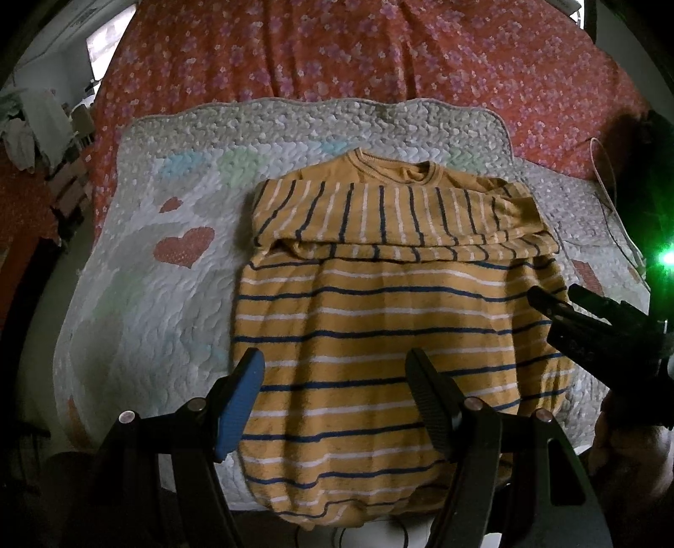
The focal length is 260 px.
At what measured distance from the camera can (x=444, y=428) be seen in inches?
2.65

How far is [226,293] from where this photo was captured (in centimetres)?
23.5

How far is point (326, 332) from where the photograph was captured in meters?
0.197

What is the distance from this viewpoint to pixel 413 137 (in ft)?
1.333

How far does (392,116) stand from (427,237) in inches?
11.13

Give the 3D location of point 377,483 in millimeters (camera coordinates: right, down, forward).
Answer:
(32, 156, 156)

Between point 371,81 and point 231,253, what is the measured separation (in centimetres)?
37.6

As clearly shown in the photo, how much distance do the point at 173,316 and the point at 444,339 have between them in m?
0.256

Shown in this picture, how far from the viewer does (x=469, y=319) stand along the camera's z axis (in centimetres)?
22.2

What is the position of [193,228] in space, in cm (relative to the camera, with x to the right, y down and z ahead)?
(-20.1, -7.7, 32.2)

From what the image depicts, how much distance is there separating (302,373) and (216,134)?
0.434 meters

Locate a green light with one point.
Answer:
[665,257]

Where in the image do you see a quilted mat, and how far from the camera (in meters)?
[160,304], 0.227 meters

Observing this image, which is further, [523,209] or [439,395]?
[523,209]

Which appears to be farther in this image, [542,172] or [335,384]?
[542,172]

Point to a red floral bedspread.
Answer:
[379,55]

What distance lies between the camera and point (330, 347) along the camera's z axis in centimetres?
19.2

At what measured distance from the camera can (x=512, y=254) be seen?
24.2 centimetres

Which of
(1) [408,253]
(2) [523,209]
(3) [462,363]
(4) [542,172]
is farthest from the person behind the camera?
(4) [542,172]

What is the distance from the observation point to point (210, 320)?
217 millimetres
